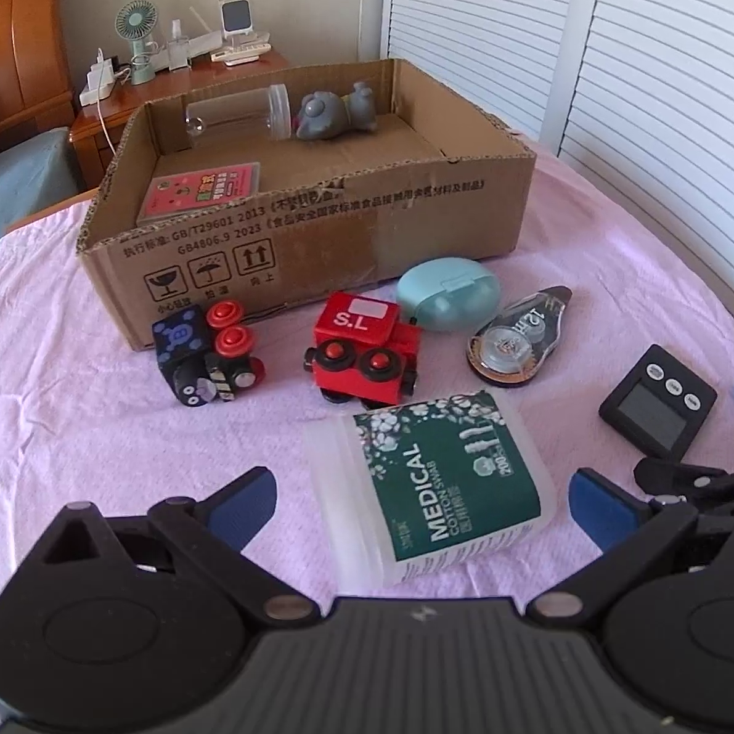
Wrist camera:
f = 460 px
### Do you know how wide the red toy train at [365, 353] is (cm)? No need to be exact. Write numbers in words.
Five centimetres

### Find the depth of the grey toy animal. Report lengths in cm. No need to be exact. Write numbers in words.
Thirty-four centimetres

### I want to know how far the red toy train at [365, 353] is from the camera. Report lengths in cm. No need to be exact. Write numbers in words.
Twenty-one centimetres

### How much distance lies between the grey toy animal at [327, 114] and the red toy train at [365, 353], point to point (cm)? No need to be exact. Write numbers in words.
Twenty-five centimetres

